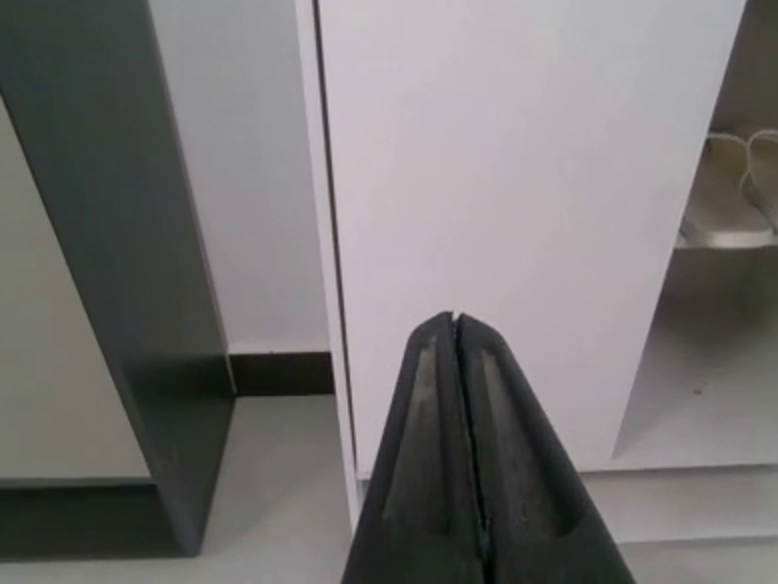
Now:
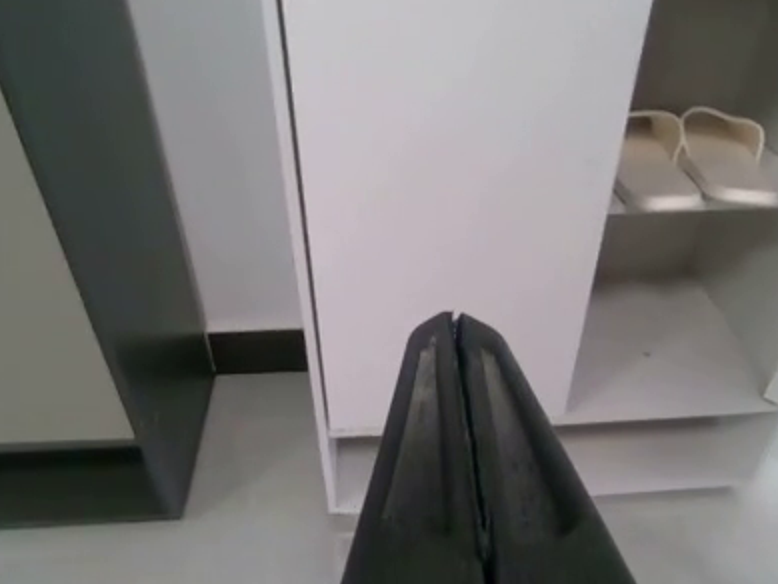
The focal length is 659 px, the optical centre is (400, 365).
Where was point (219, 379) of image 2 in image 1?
[239, 401]
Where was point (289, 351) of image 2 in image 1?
[315, 373]
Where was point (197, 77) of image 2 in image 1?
[223, 89]
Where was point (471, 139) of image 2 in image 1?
[526, 171]
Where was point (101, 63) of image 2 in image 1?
[122, 77]
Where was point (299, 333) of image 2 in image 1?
[326, 355]
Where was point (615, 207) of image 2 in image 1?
[676, 241]
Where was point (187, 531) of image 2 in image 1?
[204, 569]
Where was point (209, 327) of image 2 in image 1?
[230, 348]
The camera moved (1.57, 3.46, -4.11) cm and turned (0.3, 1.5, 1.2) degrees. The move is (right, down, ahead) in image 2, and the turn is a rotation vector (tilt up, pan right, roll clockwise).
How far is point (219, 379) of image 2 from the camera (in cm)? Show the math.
Match in image 1: (239, 401)
Lens distortion: small
Corrected for the turn = (239, 401) rotated by (-0.3, -1.5, -1.2) degrees = (221, 408)
Disparity in y = 408 - 379 = 29 px
Pixels from centre = 408 - 365 = 43 px
Depth = (focal length × move down - pixels from centre × move ahead) / disparity = (659 × 3.46 - 43 × (-4.11)) / 29 = (2280.14 - (-176.73)) / 29 = 2456.87 / 29 = 84.7 cm
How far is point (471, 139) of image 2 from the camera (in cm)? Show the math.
Match in image 1: (526, 171)
Lens distortion: small
Corrected for the turn = (526, 171) rotated by (-0.3, -1.5, -1.2) degrees = (504, 173)
Disparity in y = 173 - 139 = 34 px
Pixels from centre = 173 - 365 = -192 px
Depth = (focal length × move down - pixels from centre × move ahead) / disparity = (659 × 3.46 - (-192) × (-4.11)) / 34 = (2280.14 - 789.12) / 34 = 1491.02 / 34 = 43.9 cm
